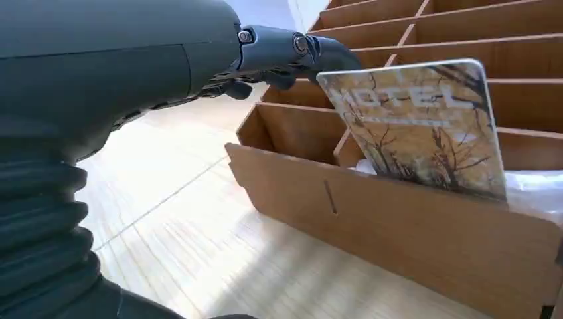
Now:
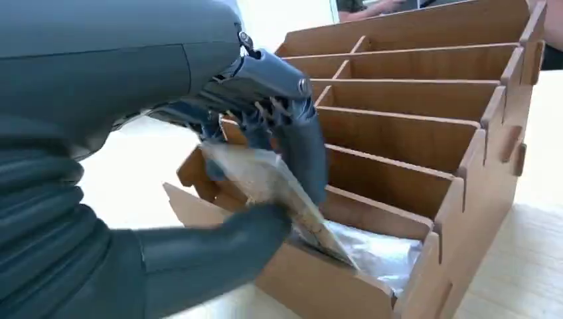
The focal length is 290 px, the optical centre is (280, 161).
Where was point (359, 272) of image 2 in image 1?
[514, 207]
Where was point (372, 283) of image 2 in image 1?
[534, 214]
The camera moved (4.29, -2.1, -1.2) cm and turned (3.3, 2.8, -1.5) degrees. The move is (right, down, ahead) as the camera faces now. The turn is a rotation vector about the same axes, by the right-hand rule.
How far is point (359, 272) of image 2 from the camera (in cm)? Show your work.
Match in image 1: (514, 207)
Lens distortion: small
Without the rotation = (514, 207) rotated by (-3.3, -2.8, 1.5) degrees = (492, 228)
Disparity in x = 492 - 359 = 133 px
Pixels from centre = 492 - 280 = 212 px
Depth = (focal length * move right - pixels from centre * move ahead) / disparity = (290 * 4.29 - 212 * (-1.2)) / 133 = (1244.1 - (-254.4)) / 133 = 1498.5 / 133 = 11.3 cm
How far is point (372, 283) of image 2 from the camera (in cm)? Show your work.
Match in image 1: (534, 214)
Lens distortion: small
Without the rotation = (534, 214) rotated by (-3.3, -2.8, 1.5) degrees = (511, 235)
Disparity in x = 511 - 372 = 139 px
Pixels from centre = 511 - 280 = 231 px
Depth = (focal length * move right - pixels from centre * move ahead) / disparity = (290 * 4.29 - 231 * (-1.2)) / 139 = (1244.1 - (-277.2)) / 139 = 1521.3 / 139 = 10.9 cm
